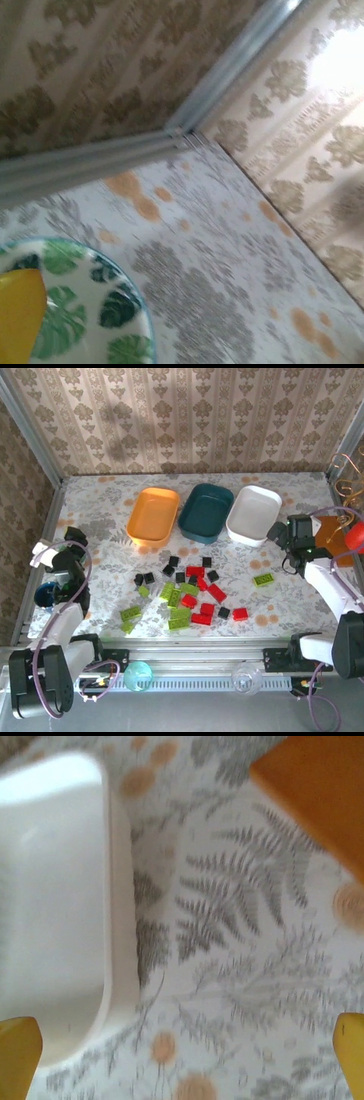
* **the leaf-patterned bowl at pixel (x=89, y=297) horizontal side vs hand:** left
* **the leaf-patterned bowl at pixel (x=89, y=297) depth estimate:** 22.5 cm
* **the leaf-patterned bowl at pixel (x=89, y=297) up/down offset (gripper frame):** 11.1 cm down
